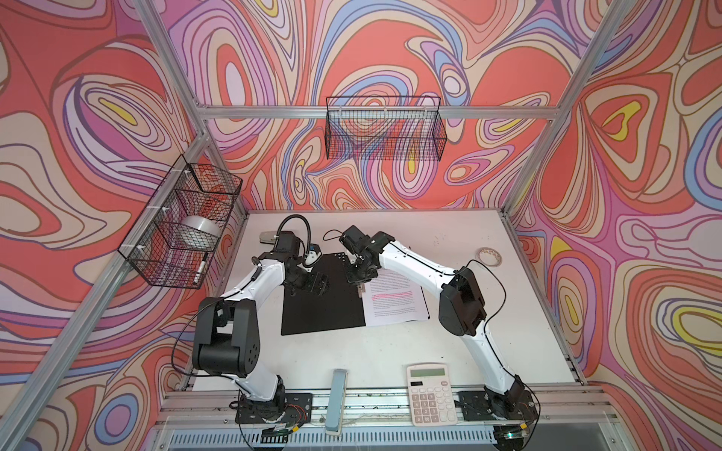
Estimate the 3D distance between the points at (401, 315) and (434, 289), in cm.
36.3
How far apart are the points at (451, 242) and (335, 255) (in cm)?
47.5
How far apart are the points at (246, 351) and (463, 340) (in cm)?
45.1
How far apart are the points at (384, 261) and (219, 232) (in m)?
0.453
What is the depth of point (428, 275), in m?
0.596
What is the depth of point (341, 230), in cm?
76.1
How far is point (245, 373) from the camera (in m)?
0.466
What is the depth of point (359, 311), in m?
0.932
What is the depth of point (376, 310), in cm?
92.9
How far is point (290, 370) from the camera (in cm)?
86.0
